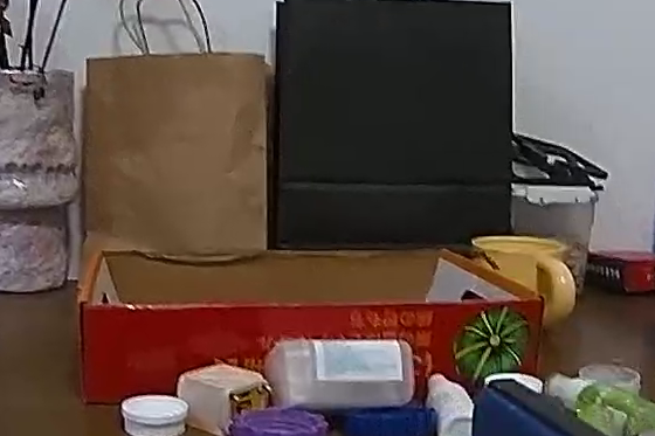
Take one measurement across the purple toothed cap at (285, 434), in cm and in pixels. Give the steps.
Actual size ~ 5.6 cm
Endpoints: (229, 434), (328, 434)
Size in the image = 328 - 229 = 99 px
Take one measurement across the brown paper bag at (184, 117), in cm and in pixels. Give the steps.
Actual size ~ 20.8 cm
Endpoints: (84, 117), (267, 118)
Size in the image = sqrt((267 - 84)**2 + (118 - 117)**2) = 183 px
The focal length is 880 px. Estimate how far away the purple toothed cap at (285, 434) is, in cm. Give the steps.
Distance from the camera = focal length * actual size / size in the image = 880 * 5.6 / 99 = 49.8 cm
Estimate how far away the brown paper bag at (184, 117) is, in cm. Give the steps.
Distance from the camera = focal length * actual size / size in the image = 880 * 20.8 / 183 = 100.0 cm
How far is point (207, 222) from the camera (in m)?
0.947
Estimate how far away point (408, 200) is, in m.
0.905
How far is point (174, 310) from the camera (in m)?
0.575
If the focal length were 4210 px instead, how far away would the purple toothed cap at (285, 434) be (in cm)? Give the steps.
Distance from the camera = focal length * actual size / size in the image = 4210 * 5.6 / 99 = 238.1 cm
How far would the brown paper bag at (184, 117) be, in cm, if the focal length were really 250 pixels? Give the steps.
Distance from the camera = focal length * actual size / size in the image = 250 * 20.8 / 183 = 28.4 cm
